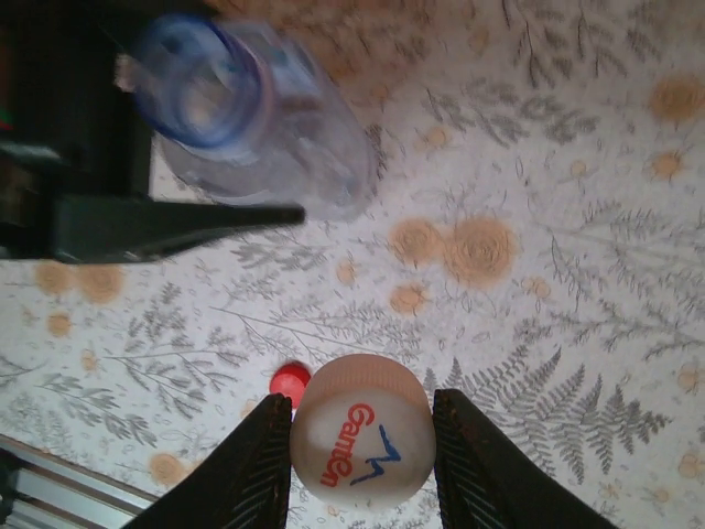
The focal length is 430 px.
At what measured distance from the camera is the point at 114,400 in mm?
338

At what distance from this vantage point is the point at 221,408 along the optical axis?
32.2cm

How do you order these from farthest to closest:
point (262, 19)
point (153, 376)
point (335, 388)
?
point (153, 376), point (262, 19), point (335, 388)

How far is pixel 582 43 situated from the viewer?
253mm

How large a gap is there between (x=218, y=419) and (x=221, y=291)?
0.099m

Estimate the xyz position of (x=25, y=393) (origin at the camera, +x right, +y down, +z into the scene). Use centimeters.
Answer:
(-27.2, 10.4, 35.1)

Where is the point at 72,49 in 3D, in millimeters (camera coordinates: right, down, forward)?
(-84, -65, 126)

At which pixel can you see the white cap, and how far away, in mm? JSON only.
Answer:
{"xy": [359, 432], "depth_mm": 87}

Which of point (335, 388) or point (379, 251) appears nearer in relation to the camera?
point (335, 388)

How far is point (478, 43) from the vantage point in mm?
262

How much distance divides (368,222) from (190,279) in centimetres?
13.8

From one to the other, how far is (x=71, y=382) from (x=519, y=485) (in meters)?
0.386

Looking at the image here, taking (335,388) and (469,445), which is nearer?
(469,445)

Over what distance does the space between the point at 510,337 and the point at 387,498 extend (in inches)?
8.43

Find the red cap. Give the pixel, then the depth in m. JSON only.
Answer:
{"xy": [289, 381], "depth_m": 0.299}

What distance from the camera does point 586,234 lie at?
0.266 m

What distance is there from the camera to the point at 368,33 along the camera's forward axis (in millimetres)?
272

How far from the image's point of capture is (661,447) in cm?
27.4

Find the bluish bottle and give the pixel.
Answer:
(256, 110)

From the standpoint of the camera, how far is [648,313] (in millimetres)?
266
